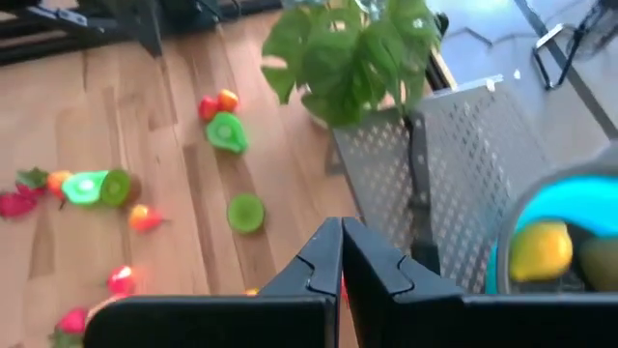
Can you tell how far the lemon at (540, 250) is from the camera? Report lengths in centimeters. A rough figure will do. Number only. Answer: 25
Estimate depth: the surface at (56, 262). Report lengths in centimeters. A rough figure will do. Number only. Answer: 40
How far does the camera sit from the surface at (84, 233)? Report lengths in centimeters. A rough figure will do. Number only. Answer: 41
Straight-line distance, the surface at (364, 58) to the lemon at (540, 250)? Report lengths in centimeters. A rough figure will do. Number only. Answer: 22
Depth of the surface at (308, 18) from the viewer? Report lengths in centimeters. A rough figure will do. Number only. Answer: 29
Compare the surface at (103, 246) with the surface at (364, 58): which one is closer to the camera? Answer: surface at (364, 58)
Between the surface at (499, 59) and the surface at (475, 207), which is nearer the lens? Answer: surface at (475, 207)
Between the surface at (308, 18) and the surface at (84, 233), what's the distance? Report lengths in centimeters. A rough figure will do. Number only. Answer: 39
